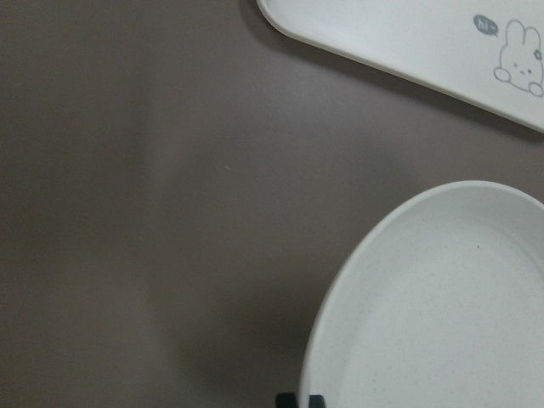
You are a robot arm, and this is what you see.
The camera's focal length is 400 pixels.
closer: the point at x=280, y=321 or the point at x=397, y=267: point at x=397, y=267
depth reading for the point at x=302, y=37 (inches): 11
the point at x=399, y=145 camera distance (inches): 12
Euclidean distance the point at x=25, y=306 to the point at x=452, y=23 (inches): 14
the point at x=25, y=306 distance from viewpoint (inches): 8
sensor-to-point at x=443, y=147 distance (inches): 12
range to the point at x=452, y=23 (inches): 13
